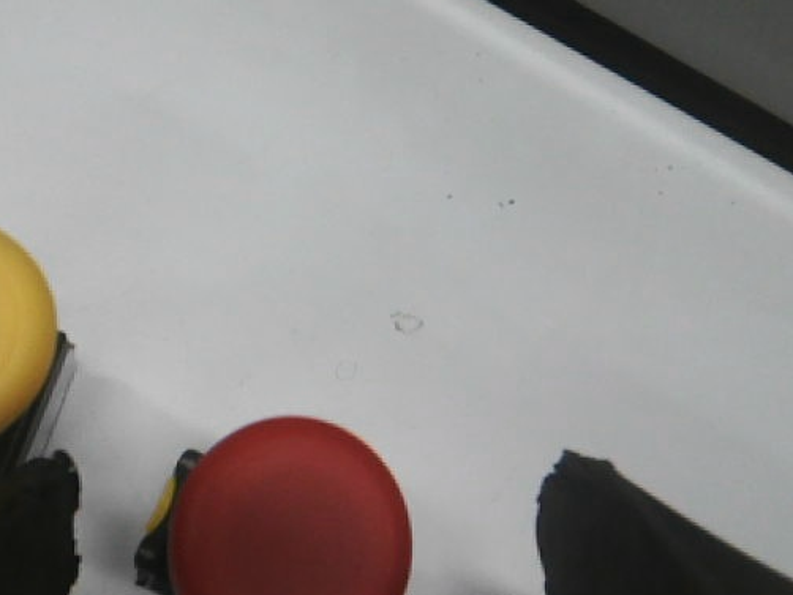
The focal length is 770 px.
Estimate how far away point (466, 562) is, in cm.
20.3
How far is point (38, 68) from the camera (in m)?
0.21
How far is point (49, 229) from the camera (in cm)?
20.1
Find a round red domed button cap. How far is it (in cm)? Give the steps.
Pixel: (291, 538)
Opposite edges: (171, 546), (411, 546)
Size in the image = 411 - 171 = 240 px
Real size ≈ 3.8 cm
Depth = focal length × real size / size in the image = 770 × 3.8 / 240 = 12.2 cm
